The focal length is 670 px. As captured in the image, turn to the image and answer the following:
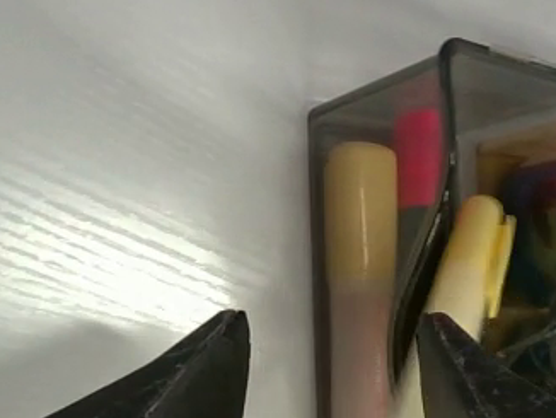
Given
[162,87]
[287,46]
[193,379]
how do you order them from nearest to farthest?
[193,379] → [162,87] → [287,46]

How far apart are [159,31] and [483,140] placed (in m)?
0.124

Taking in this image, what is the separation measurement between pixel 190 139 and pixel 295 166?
0.036m

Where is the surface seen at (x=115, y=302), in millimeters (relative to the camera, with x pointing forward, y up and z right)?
(176, -24, -41)

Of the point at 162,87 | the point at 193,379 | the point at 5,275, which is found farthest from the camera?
the point at 162,87

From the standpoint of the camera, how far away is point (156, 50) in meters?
0.191

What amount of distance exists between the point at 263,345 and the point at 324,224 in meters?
0.042

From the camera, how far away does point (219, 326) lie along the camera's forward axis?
0.132 metres

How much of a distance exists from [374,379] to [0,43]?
130mm

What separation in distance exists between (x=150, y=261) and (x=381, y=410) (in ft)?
0.252

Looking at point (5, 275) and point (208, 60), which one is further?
point (208, 60)

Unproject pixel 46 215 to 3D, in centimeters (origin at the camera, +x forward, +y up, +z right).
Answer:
(17.0, -0.2, -5.6)

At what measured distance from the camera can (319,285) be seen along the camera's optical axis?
21.0 centimetres

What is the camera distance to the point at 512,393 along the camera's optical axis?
9.0 centimetres

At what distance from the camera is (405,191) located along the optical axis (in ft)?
0.645

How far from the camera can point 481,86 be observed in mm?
187

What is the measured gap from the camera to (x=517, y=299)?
228 mm

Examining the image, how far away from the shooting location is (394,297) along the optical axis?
0.189m

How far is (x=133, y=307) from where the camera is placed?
17.9cm

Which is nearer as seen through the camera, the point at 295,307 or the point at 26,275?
the point at 26,275

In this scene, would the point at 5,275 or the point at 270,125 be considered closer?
the point at 5,275

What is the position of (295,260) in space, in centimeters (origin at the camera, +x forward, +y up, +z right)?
(20.8, -1.6, 0.6)
